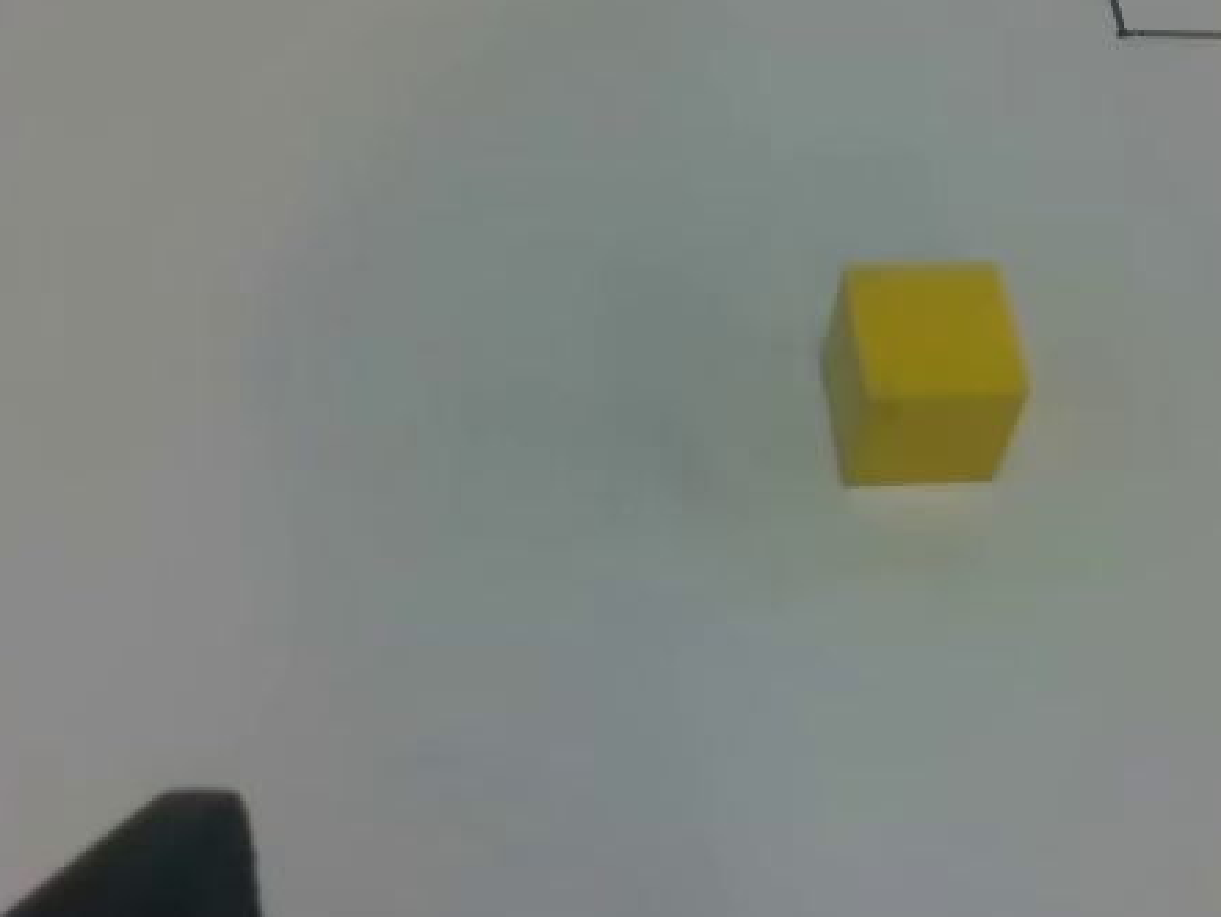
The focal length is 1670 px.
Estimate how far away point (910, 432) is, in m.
0.38
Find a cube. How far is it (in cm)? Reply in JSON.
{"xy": [924, 374], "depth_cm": 37.0}
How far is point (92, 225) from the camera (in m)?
0.42
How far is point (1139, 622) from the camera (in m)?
0.38
